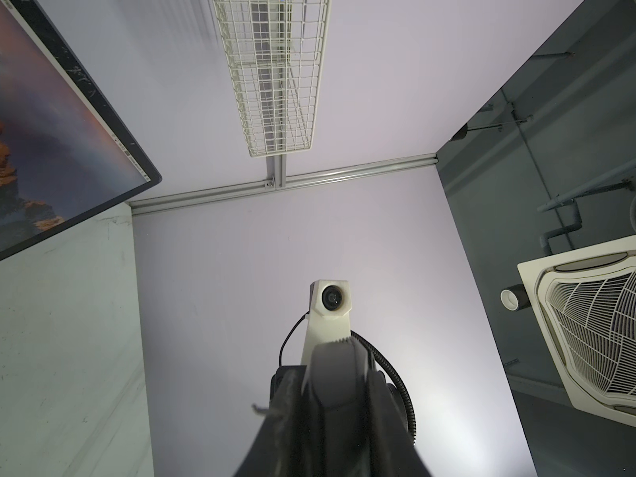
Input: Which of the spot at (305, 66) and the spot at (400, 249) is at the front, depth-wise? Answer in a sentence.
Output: The nearer one is the spot at (305, 66).
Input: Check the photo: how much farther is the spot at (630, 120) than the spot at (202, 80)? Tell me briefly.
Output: Around 47 in, I think.
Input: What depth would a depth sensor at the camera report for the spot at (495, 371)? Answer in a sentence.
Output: Its depth is about 30 in.
